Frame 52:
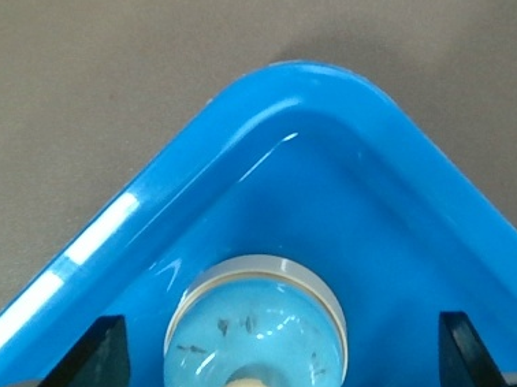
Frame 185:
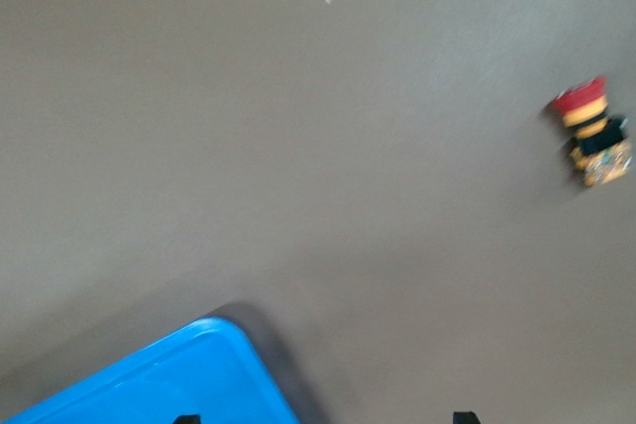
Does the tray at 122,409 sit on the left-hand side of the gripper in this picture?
Yes.
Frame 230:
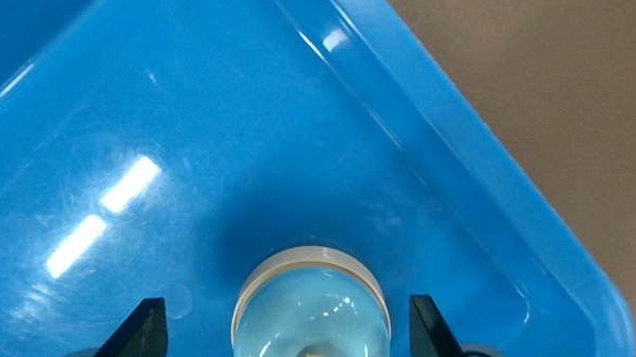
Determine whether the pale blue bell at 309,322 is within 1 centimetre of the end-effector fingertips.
No.
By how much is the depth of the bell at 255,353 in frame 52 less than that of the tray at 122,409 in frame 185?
29 centimetres.
